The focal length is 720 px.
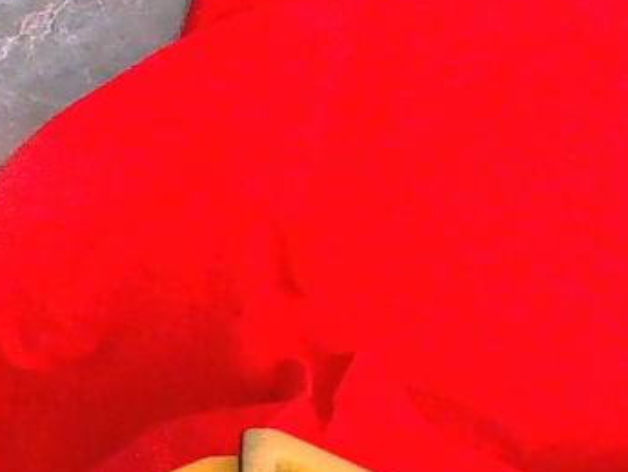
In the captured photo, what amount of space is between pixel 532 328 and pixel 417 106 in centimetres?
10.3

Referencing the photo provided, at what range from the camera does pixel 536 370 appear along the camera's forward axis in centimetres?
30.5

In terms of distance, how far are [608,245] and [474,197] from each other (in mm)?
71

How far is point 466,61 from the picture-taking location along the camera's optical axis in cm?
30.1

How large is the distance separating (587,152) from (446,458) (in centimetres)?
14.5

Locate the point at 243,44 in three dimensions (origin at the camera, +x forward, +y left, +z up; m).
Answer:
(0.235, 0.024, 0.064)

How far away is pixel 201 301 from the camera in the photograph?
23.7cm

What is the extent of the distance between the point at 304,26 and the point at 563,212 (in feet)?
0.469

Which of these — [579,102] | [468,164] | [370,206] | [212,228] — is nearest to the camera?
[212,228]

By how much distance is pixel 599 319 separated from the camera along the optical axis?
0.320m

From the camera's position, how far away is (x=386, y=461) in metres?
0.271

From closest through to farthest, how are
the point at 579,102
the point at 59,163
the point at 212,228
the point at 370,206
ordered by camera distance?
the point at 59,163 → the point at 212,228 → the point at 370,206 → the point at 579,102

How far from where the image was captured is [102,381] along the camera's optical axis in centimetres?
22.4

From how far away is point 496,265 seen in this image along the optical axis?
0.988 ft

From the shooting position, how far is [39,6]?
24.5 cm

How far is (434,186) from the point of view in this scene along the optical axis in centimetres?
29.1

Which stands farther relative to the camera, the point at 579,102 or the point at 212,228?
the point at 579,102

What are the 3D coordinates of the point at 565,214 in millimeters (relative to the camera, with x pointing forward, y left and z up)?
(318, -106, 10)

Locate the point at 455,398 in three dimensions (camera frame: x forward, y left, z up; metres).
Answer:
(0.290, -0.054, -0.063)

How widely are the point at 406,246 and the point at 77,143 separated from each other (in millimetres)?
133

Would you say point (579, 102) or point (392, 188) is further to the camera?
point (579, 102)

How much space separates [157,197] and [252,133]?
0.039m

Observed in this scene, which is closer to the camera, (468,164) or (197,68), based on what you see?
(197,68)
